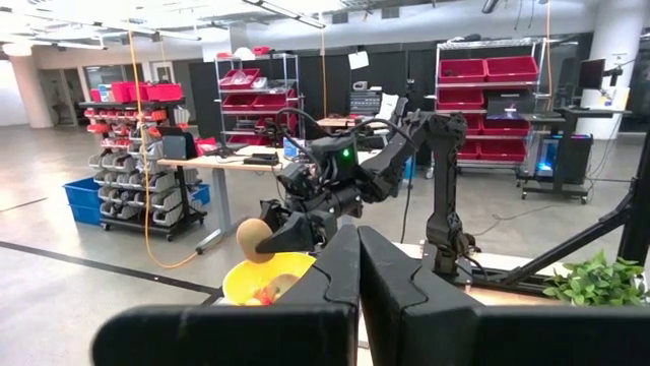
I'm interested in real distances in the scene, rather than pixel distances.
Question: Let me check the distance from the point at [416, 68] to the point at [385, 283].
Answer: Around 4.92 meters.

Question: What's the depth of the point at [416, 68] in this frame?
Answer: Its depth is about 4.54 meters.

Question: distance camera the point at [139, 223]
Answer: 3.05 meters or so.

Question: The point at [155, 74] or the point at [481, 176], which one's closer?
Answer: That's the point at [481, 176].

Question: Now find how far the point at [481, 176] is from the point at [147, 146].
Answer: Best guess: 4.05 meters.

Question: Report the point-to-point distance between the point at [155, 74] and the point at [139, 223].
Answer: Straight line: 3.60 meters.

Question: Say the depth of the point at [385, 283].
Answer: It's about 0.07 meters away.

